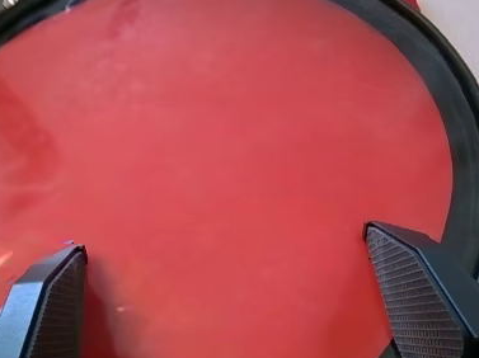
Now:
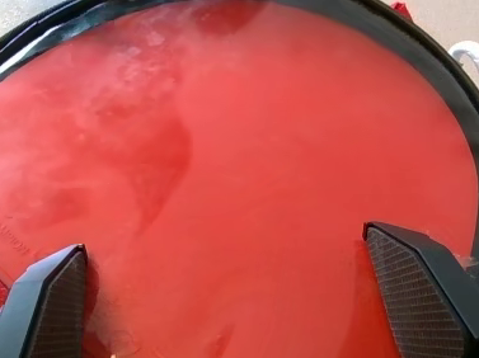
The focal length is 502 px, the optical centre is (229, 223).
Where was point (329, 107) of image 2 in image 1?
[296, 96]
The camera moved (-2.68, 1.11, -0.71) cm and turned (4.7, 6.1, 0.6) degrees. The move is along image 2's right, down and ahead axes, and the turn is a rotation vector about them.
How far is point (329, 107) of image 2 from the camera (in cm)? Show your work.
Same point in image 1: (296, 96)
Lens distortion: small
Without the rotation = (296, 96) rotated by (-4.7, -6.1, -0.6) degrees = (240, 140)
Parallax in x = 240 - 329 = -89 px
Pixels from centre = 240 - 229 = 11 px
Depth = (focal length * move right - pixels from centre * move ahead) / parallax = (502 * (-2.68) - 11 * (-0.71)) / (-89) = (-1345.36 - (-7.81)) / (-89) = -1337.55 / (-89) = 15.0 cm
